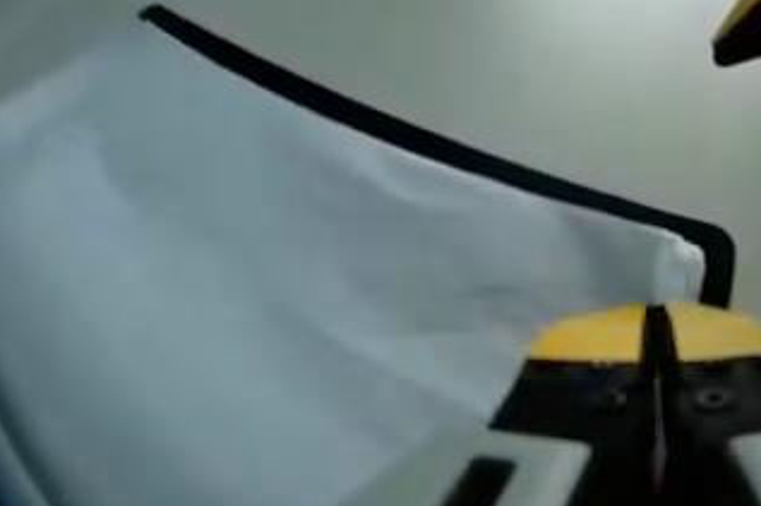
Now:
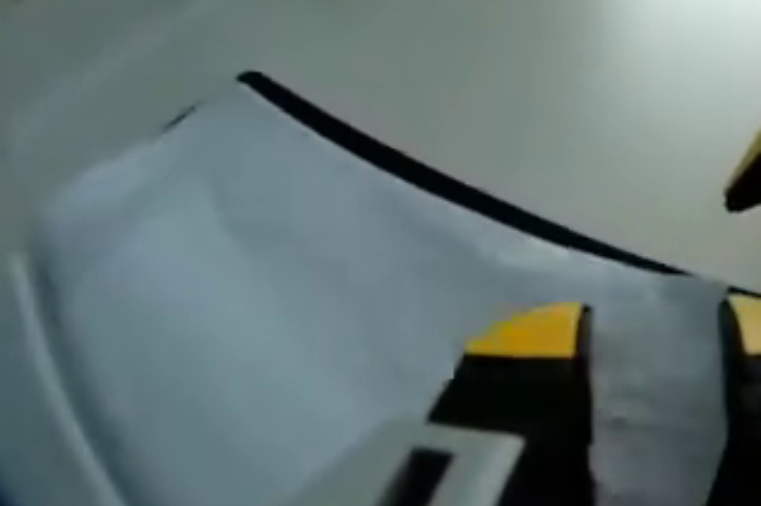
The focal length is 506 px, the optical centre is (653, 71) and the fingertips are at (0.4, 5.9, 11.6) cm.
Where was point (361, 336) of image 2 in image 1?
[273, 294]
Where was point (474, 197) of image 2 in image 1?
[391, 127]
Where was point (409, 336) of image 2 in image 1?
[323, 293]
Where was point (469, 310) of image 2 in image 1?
[387, 255]
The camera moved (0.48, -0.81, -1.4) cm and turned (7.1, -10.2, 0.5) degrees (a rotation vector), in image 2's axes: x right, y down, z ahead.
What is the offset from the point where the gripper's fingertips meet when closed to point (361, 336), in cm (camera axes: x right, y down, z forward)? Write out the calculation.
Same point in image 1: (273, 294)
Lens distortion: too large to triangulate
Depth by eye ≈ 12.2 cm
Right of the camera ≈ -9.1 cm
Down from the camera ≈ 8.3 cm
From the fingertips = (right, down, depth) − fingertips = (-9.1, 8.3, 12.2) − (0.4, 5.9, 11.6) = (-9.5, 2.4, 0.6) cm
If I closed now, would that point be between the fingertips? no
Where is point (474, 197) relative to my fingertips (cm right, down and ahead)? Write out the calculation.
Same point in image 1: (391, 127)
Lens distortion: too large to triangulate
Depth by eye ≈ 19.0 cm
Right of the camera ≈ -7.2 cm
Down from the camera ≈ 5.1 cm
From the fingertips = (right, down, depth) − fingertips = (-7.2, 5.1, 19.0) − (0.4, 5.9, 11.6) = (-7.6, -0.8, 7.4) cm
If I closed now, would that point be between the fingertips? no
